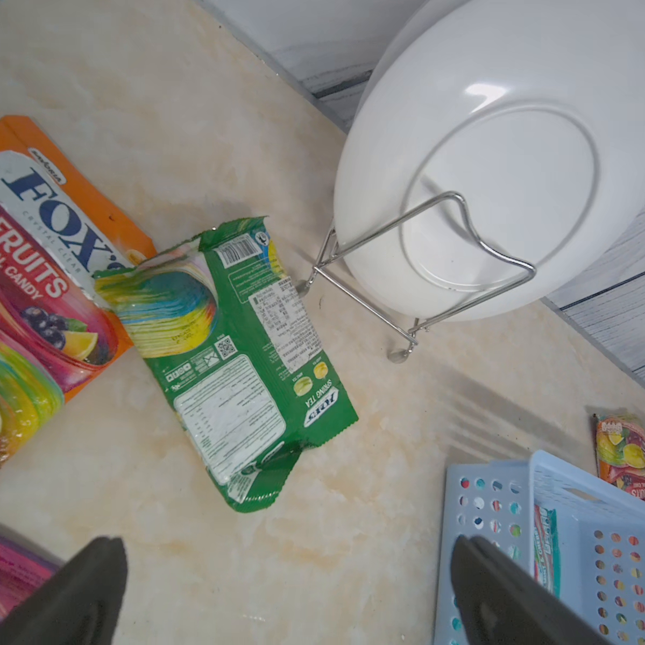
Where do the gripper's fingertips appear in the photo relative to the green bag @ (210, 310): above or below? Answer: below
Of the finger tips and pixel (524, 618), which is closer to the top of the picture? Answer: the finger tips
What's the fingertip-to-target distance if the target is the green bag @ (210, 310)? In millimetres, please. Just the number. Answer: 167
